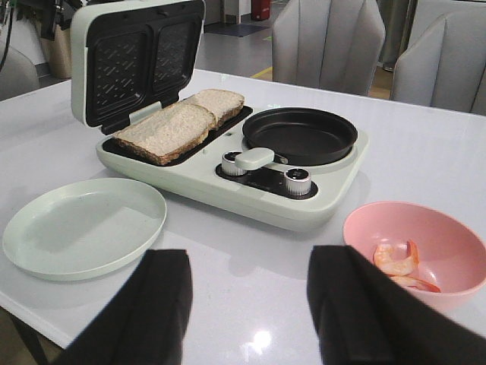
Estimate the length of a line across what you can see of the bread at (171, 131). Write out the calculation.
True size ≈ 13.4 cm
Edge pixels: (133, 152), (210, 112)
Size in pixels = √((210 - 133)² + (152 - 112)²) = 87 px
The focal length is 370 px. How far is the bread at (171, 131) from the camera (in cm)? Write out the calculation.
Distance from the camera = focal length · true size / size in pixels = 370 · 13.4 / 87 = 57.0 cm
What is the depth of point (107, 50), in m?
0.484
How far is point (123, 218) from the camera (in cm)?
48.0
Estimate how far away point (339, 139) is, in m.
0.561
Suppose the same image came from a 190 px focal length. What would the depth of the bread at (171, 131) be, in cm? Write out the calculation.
Distance from the camera = focal length · true size / size in pixels = 190 · 13.4 / 87 = 29.3 cm
